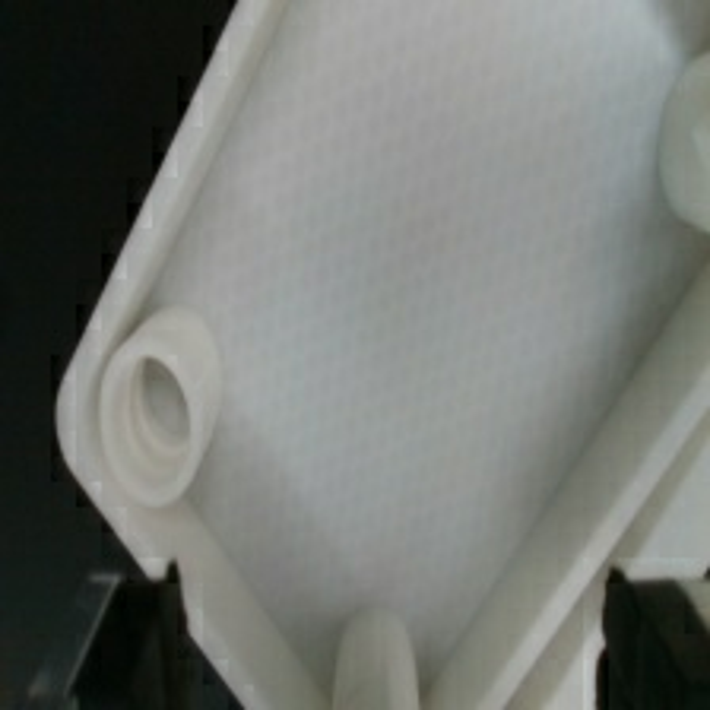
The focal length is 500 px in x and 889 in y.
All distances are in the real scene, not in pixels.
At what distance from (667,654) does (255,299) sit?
0.143 metres

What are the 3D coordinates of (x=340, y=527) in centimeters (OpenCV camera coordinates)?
(-0.8, 4.0, 19.7)

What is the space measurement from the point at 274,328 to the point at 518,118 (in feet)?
0.314

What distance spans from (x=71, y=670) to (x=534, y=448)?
16.1 cm

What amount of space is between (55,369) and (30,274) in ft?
0.070

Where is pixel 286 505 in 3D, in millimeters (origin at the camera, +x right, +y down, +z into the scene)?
(-29, 34, 196)

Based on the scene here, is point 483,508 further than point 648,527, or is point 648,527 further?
point 483,508

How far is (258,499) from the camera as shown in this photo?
19.6cm

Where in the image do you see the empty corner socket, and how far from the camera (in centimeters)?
[153,413], 18.7 centimeters

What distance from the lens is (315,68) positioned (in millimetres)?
171

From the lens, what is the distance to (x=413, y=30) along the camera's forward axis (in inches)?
6.63

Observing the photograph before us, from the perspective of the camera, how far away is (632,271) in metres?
0.180

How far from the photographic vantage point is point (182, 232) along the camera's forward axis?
180mm

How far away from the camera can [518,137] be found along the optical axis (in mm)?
174

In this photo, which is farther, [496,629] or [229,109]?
[496,629]

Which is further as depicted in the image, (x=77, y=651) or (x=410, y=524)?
(x=410, y=524)

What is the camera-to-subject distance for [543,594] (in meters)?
0.177

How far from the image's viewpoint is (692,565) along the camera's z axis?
0.544 ft
